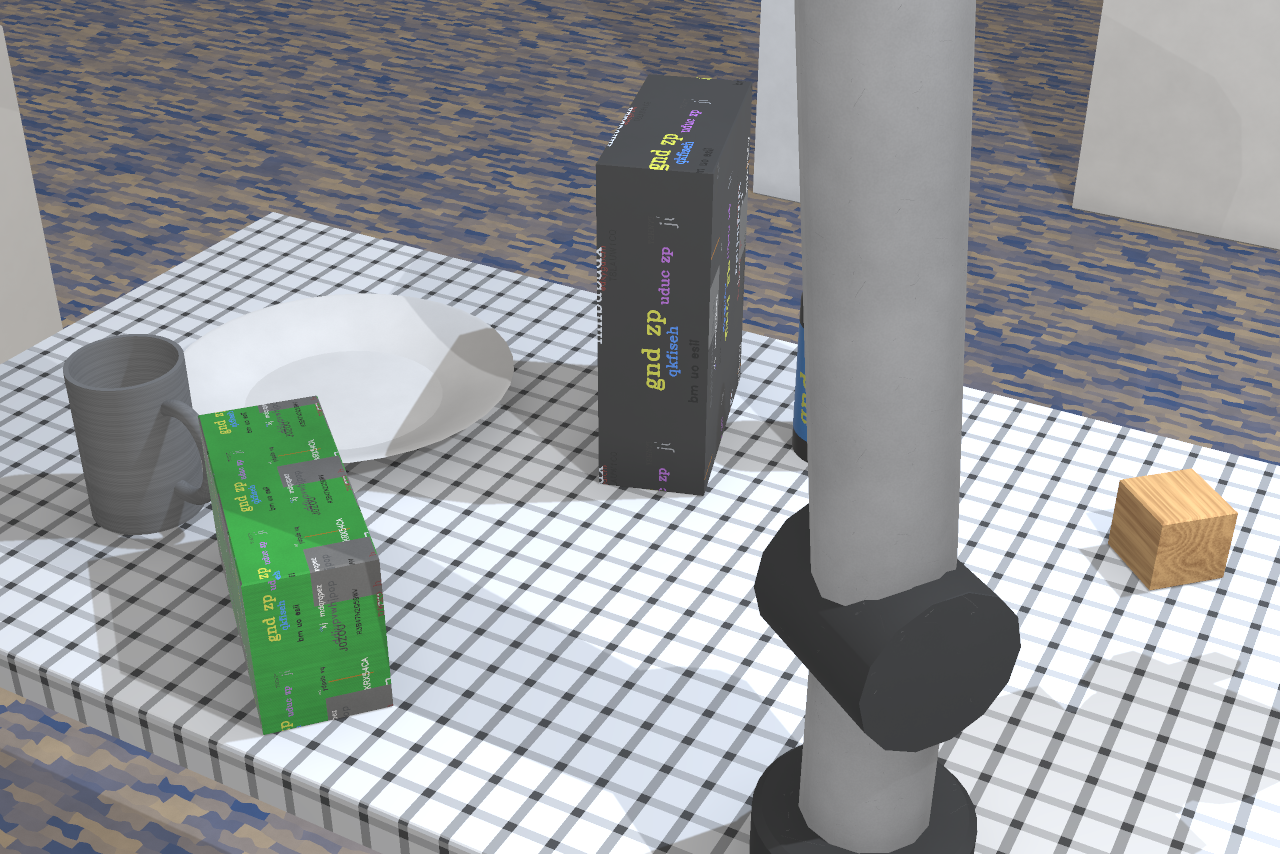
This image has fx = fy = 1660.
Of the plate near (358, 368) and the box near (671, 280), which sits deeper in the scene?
the plate
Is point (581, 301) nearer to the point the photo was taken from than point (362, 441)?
Nope
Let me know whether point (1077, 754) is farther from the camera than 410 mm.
Yep
